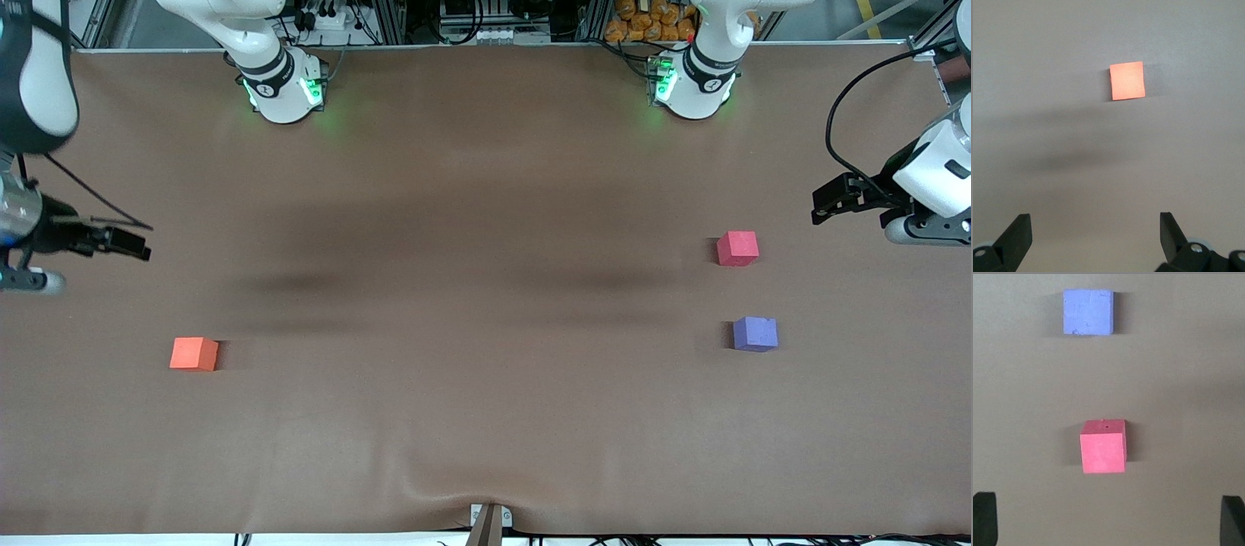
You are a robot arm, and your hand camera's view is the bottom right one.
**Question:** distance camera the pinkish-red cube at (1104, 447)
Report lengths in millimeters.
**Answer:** 534mm

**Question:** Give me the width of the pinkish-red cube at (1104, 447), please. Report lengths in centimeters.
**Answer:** 6.5cm

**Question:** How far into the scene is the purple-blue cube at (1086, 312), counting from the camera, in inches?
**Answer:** 19.6in

